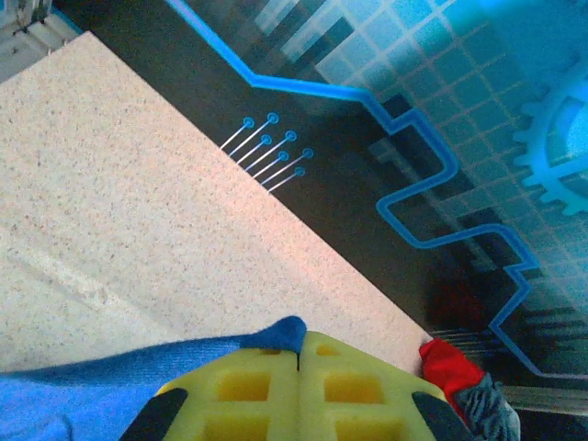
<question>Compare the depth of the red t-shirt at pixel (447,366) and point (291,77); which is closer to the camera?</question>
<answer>point (291,77)</answer>
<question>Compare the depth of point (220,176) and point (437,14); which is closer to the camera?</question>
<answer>point (437,14)</answer>
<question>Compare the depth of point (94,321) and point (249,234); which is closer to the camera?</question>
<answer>point (94,321)</answer>
